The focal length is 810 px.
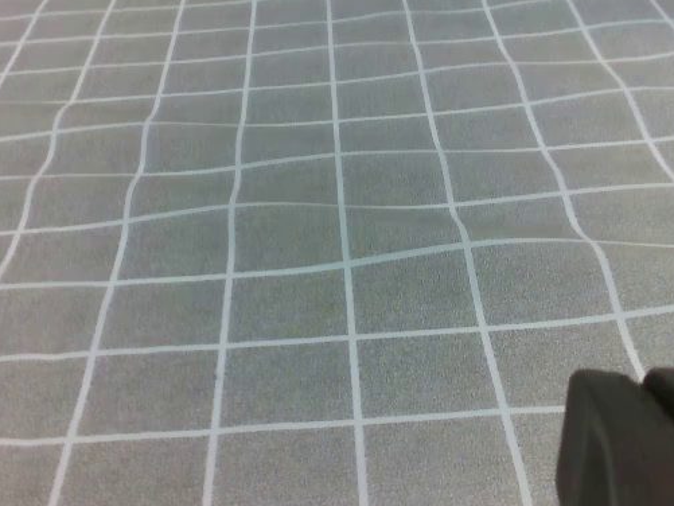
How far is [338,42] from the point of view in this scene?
0.49 metres

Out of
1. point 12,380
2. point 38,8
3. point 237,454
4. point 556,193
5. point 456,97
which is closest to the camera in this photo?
point 237,454

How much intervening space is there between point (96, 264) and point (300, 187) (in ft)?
0.32

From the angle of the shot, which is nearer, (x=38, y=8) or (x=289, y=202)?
(x=289, y=202)

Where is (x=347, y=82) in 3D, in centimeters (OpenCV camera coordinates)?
(0.6, -9.4, 44.8)

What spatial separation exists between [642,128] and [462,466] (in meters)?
0.21

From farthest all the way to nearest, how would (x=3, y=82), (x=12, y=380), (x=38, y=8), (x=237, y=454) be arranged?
1. (x=38, y=8)
2. (x=3, y=82)
3. (x=12, y=380)
4. (x=237, y=454)

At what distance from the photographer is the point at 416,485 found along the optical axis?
25.5 cm

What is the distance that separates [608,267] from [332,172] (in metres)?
0.13

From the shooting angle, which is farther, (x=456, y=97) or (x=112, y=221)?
(x=456, y=97)

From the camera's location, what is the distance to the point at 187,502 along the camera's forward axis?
0.841 feet

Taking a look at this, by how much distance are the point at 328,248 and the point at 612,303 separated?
0.372 feet

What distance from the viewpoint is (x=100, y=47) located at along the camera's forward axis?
503mm

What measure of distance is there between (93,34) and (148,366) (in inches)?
11.63

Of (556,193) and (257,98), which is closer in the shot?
(556,193)

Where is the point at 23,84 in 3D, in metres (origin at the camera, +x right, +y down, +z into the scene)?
(-0.183, -0.099, 0.474)

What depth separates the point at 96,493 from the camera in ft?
0.86

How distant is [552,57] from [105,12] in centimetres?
29.0

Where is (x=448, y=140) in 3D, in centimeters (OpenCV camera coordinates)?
(5.4, -5.5, 39.9)

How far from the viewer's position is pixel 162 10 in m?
0.54

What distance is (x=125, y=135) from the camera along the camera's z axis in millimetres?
424

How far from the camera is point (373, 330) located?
30.6cm

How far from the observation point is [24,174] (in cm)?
40.3
